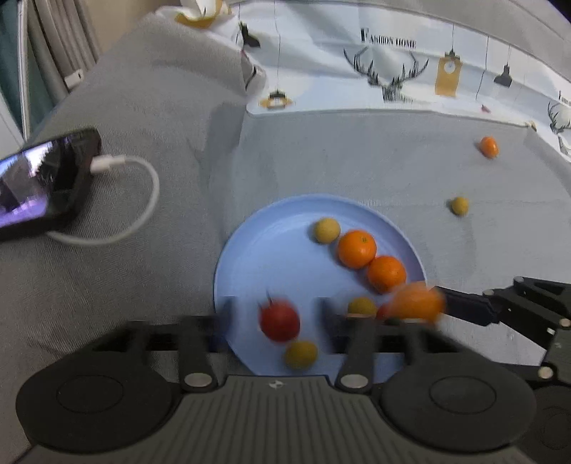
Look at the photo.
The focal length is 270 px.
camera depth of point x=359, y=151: 35.4 cm
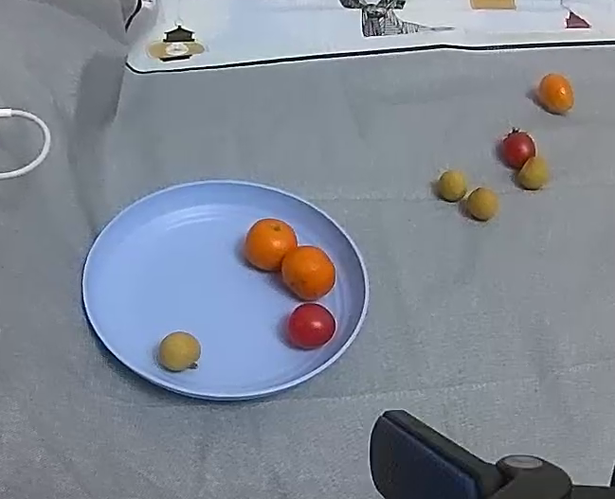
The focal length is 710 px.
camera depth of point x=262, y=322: 48.0 cm
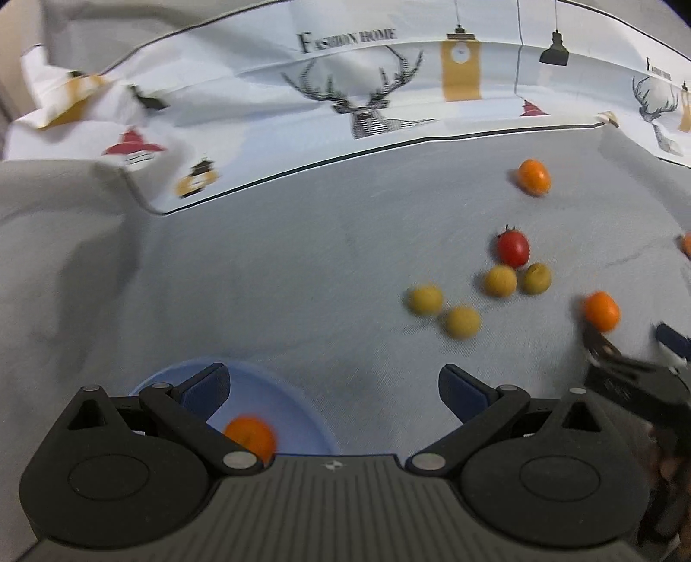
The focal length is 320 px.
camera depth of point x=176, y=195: 35.9 cm
